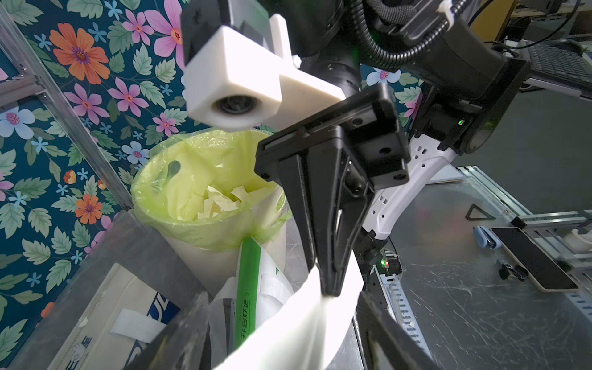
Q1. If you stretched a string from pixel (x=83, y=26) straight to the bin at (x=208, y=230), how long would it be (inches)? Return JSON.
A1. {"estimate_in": 22.0}

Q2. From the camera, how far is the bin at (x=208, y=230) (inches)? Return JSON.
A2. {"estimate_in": 11.1}

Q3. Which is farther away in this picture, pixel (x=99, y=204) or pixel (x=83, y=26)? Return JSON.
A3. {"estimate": "pixel (x=99, y=204)"}

